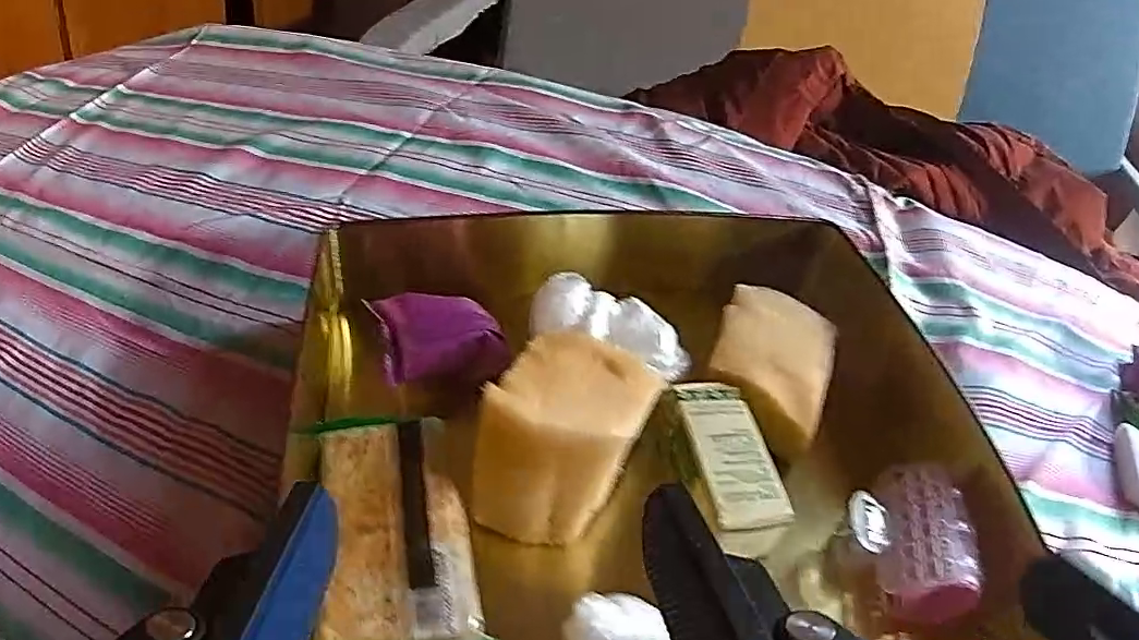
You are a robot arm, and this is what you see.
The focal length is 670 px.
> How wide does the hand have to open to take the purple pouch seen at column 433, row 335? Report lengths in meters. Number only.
0.054
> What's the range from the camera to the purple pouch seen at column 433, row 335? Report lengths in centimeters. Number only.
29.2
